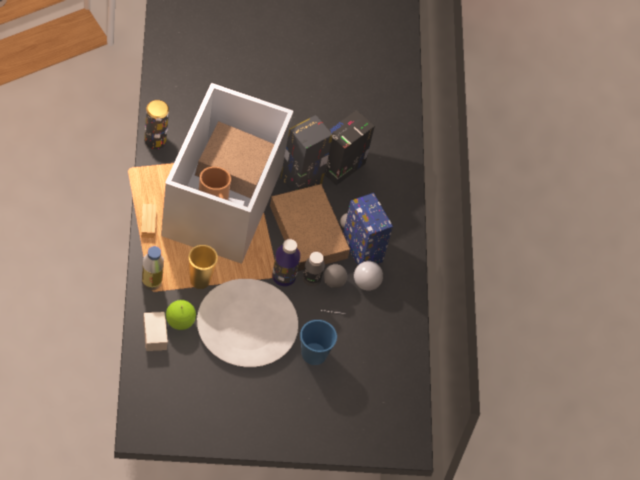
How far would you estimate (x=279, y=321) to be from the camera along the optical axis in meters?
4.241

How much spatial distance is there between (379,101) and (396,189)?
0.262m

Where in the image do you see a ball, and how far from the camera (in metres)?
[335,276], 4.272 metres

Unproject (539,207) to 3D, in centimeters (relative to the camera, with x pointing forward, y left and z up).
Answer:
(565.4, -66.4, 9.8)

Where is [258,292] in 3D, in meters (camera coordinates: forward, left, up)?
(4.271, 0.141, -0.120)

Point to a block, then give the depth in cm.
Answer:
(148, 221), 432.3 cm

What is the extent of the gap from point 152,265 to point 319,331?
40.2 cm

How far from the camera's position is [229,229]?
4.219m

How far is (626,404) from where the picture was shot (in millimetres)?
5323

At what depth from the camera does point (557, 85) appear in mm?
5915

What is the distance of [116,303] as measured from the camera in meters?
5.300

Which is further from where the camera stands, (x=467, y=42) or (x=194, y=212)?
(x=467, y=42)

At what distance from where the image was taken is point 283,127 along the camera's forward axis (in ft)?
14.006

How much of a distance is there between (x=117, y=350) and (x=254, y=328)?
42.60 inches

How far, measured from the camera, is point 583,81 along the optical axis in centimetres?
593.6

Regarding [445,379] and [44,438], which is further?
[44,438]

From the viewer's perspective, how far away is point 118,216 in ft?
17.902

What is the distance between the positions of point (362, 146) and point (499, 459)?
1196mm

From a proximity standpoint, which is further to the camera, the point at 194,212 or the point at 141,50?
the point at 141,50
